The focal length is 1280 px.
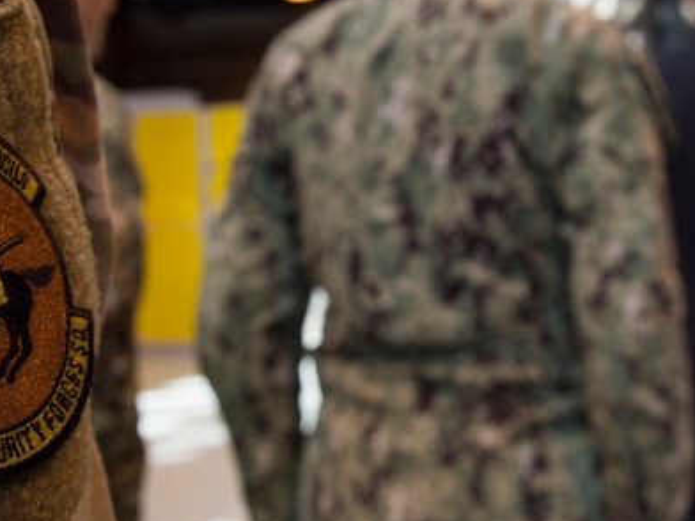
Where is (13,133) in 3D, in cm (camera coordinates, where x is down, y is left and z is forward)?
(-6, 16, 60)

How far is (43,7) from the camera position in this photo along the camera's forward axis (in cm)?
72

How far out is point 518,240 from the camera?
1.50 m

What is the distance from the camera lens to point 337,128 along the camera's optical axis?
5.27ft

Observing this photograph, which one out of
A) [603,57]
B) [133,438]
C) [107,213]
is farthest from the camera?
[133,438]

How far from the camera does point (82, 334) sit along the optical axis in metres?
0.62

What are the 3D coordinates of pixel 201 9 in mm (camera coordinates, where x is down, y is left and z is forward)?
(-3382, 1969, 17100)

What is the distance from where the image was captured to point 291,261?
1722 millimetres

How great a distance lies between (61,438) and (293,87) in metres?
1.11

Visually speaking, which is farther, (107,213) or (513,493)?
(513,493)

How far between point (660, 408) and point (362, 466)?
37 centimetres

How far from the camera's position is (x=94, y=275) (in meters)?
0.66

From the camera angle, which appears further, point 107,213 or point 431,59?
point 431,59

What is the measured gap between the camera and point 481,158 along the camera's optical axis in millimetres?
1488

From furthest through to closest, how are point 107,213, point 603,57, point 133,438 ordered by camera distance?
point 133,438 → point 603,57 → point 107,213

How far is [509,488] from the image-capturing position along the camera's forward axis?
1.49m

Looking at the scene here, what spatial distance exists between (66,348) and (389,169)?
0.97 metres

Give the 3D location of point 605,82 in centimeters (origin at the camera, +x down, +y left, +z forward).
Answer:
(-21, -30, 146)

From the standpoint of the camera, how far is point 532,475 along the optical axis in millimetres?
1489

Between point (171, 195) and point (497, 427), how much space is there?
30.9 ft

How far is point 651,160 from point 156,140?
9434 millimetres

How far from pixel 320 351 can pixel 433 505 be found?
28 cm

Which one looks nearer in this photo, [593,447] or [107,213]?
[107,213]
